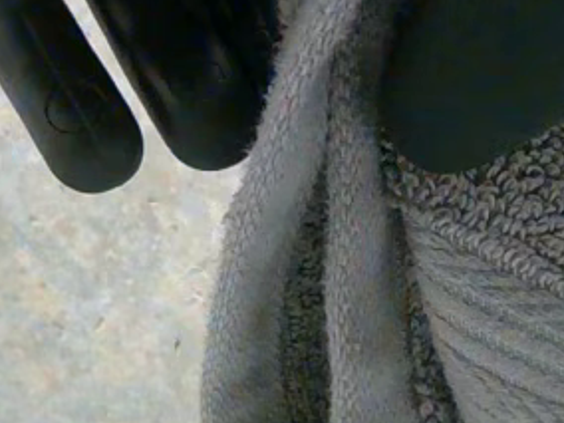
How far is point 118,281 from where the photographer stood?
644mm

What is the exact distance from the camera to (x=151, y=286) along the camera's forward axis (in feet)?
2.134

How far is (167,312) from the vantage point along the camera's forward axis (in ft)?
2.144

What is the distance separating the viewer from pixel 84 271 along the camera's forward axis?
0.639 metres

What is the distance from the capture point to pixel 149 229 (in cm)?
64.9
